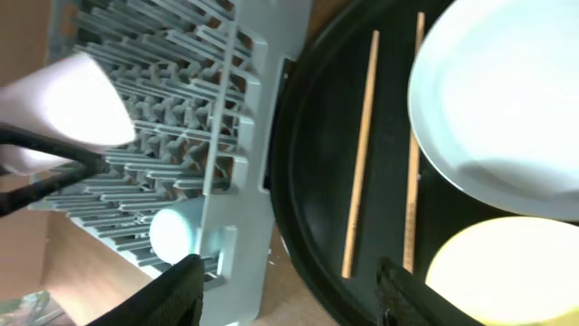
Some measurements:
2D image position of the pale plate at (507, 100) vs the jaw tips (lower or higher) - higher
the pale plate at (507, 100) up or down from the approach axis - up
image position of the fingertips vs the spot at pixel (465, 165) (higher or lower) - lower
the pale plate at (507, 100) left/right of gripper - right
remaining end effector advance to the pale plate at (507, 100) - 15.4 centimeters
